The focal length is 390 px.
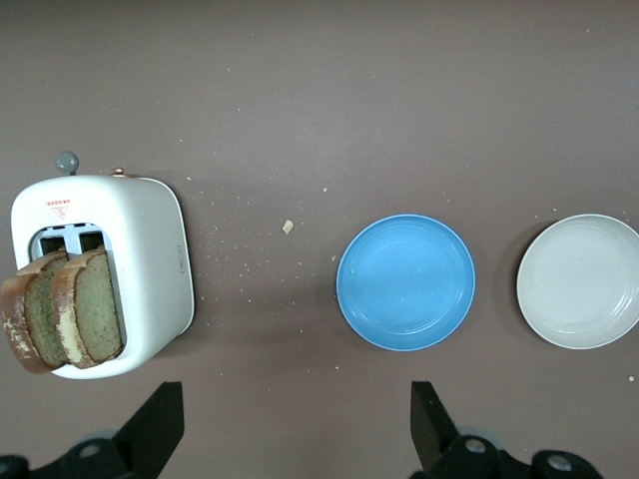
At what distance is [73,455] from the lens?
10.1 cm

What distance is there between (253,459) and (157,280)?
13.55 inches

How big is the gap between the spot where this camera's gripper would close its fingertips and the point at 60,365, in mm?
333

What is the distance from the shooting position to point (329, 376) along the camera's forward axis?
585mm

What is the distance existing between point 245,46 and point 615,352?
0.706 metres

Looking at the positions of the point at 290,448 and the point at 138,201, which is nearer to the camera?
the point at 138,201

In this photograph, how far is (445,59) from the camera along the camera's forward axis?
536 millimetres

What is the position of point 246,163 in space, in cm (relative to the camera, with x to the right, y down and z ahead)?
(-10.9, -11.5, 55.1)

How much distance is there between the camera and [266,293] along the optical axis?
572mm

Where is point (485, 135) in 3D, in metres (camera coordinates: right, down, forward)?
(0.232, -0.154, 0.547)

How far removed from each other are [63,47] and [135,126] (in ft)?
0.468

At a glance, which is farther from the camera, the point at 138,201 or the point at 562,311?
the point at 562,311

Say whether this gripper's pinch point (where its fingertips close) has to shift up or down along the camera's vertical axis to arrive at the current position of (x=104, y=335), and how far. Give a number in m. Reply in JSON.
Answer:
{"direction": "down", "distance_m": 0.030}

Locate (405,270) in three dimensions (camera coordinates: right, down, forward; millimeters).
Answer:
(121, 40, 563)

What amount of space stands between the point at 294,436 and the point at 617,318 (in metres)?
0.511

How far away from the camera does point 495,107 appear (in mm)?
543

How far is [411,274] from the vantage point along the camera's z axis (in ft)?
1.849

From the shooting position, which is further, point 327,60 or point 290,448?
point 290,448

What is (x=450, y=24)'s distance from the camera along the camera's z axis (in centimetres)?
53.1

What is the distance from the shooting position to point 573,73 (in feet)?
1.765

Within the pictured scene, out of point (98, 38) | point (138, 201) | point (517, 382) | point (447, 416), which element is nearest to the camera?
point (447, 416)

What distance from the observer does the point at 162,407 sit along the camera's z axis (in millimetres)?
130

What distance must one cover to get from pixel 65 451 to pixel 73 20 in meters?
0.637

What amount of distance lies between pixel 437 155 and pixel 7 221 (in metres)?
0.631

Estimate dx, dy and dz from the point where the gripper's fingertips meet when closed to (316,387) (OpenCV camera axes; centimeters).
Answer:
(0.0, 15.7, 42.3)

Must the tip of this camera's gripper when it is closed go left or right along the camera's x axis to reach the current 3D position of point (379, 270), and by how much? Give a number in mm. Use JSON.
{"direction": "right", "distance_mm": 94}

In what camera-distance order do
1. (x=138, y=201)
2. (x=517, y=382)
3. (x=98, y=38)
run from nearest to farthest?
(x=138, y=201)
(x=98, y=38)
(x=517, y=382)
